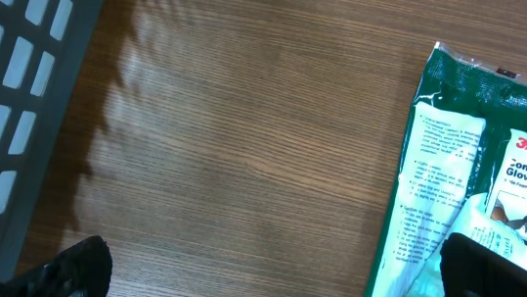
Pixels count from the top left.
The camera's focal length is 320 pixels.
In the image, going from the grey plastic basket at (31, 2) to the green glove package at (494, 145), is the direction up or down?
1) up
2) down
2

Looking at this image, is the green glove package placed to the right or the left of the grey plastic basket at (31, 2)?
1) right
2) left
1

